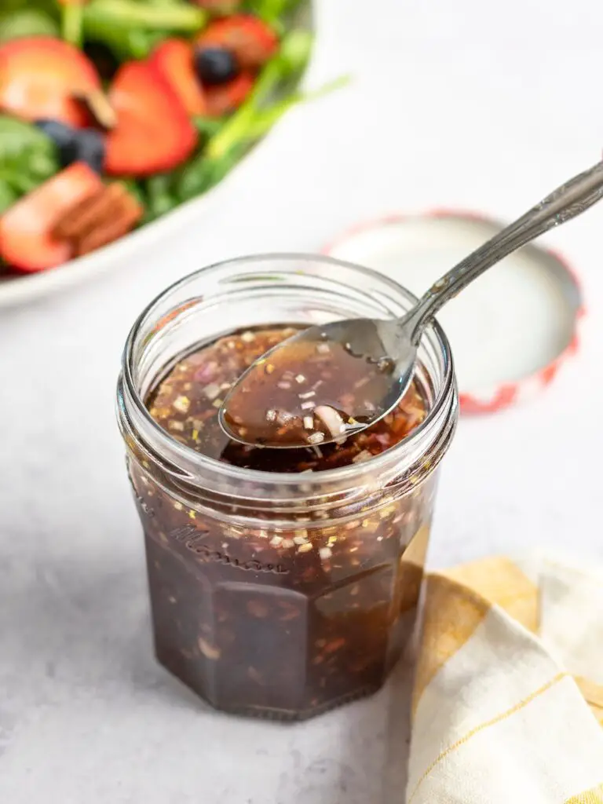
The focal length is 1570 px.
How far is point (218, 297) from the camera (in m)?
0.406
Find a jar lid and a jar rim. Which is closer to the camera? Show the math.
Jar lid: at (484, 312), depth ≈ 48.6 cm
Jar rim: at (279, 476), depth ≈ 35.0 cm
Compare the depths: 35.0 < 48.6
Closer: jar rim
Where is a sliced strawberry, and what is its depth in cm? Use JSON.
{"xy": [146, 124], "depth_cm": 55.0}
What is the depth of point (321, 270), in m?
0.402
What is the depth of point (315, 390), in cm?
37.7
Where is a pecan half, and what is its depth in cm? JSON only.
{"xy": [99, 220], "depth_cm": 50.7}
